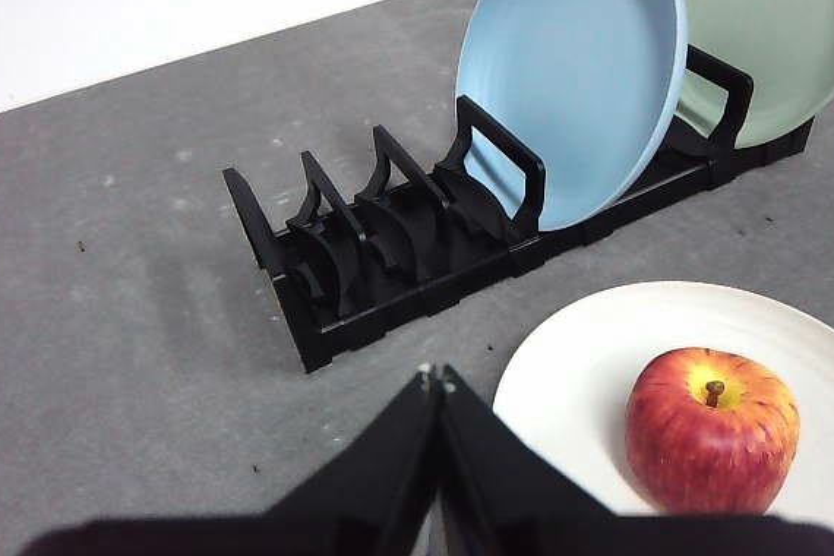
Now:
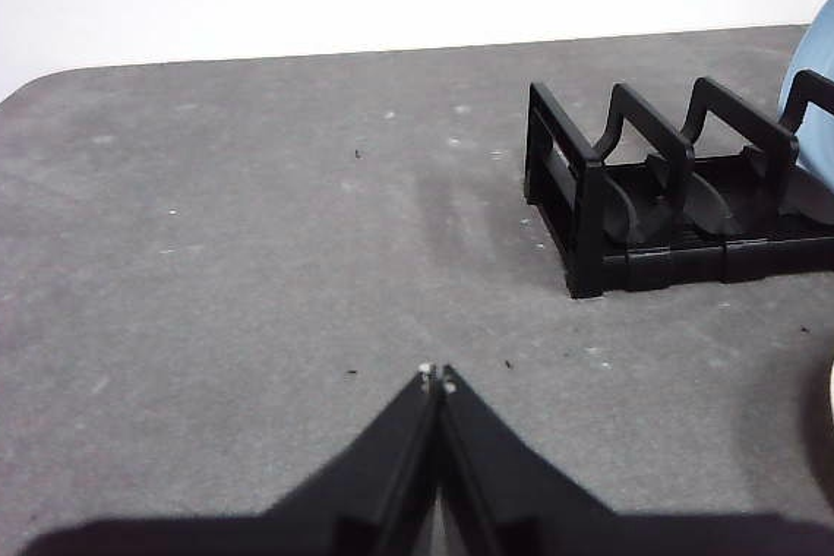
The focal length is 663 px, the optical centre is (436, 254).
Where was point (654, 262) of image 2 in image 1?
[366, 320]
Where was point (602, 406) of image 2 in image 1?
hidden
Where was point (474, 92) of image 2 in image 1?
[194, 129]
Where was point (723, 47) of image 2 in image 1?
[426, 14]
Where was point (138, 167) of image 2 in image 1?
out of view
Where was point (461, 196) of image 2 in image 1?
[195, 277]
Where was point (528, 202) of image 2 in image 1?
[259, 268]
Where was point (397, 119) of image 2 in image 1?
[117, 185]
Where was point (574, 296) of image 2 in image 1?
[308, 370]
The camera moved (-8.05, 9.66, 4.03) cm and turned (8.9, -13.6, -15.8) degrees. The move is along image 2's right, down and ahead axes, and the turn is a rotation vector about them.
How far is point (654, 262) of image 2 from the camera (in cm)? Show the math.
Match in image 1: (366, 320)
Lens distortion: small
With the camera's turn undone = (366, 320) rotated by (-8.9, 13.6, 15.8) degrees = (492, 425)
Disparity in y = 425 - 262 = 163 px
Pixels from centre = 425 - 254 = 171 px
Depth = (focal length * move down - pixels from centre * move ahead) / disparity = (663 * 9.66 - 171 * 4.03) / 163 = (6404.58 - 689.13) / 163 = 5715.45 / 163 = 35.1 cm
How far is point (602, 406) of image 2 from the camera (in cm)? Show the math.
Match in image 1: hidden, so can't triangulate
Estimated depth ~ 28.3 cm
